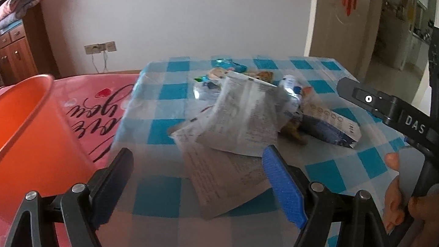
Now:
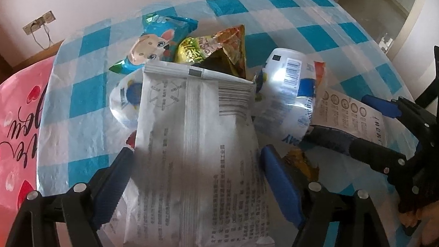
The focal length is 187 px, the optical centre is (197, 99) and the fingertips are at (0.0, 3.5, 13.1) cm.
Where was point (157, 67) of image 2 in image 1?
[233, 74]
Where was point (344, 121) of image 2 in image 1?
[325, 119]
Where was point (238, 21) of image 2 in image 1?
[270, 71]
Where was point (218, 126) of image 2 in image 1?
[257, 94]
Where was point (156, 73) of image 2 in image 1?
[230, 76]
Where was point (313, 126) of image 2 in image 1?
[303, 114]
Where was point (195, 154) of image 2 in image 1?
[245, 102]
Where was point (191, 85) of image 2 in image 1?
[248, 82]
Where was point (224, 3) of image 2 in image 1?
[264, 62]
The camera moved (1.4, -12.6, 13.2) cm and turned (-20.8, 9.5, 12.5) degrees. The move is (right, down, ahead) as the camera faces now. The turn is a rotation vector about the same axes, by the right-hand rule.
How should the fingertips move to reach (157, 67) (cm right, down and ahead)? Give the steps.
In image 1: (233, 74)
Lens distortion: small
With the camera's turn undone = (233, 74) rotated by (20.8, -9.5, -12.5) degrees = (189, -6)
Disparity in y = -6 - 67 = -73 px
Pixels from centre = -6 - 99 = -105 px
Depth = (focal length * move down - pixels from centre * move ahead) / disparity = (187 * (-12.6) - (-105) * 13.2) / (-73) = (-2356.2 - (-1386)) / (-73) = -970.2 / (-73) = 13.3 cm
Right of the camera = (x - centre x) * depth / focal length = (157 - 197) * 13.3 / 187 = -2.8 cm
Down from the camera = (y - centre y) * depth / focal length = (67 - 99) * 13.3 / 187 = -2.3 cm
From the fingertips = (right, down, depth) - fingertips = (-2.8, -2.3, 13.3) - (0.0, 3.5, 13.1) = (-2.8, -5.8, 0.2) cm
If I closed now, would that point be between the fingertips? no
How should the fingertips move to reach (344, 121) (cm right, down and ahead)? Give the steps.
In image 1: (325, 119)
Lens distortion: too large to triangulate
Estimated depth ≈ 13.7 cm
Right of the camera ≈ 14.1 cm
Down from the camera ≈ 2.1 cm
From the fingertips = (right, down, depth) - fingertips = (14.1, 2.1, 13.7) - (0.0, 3.5, 13.1) = (14.1, -1.4, 0.6) cm
If I closed now, would that point be between the fingertips? no
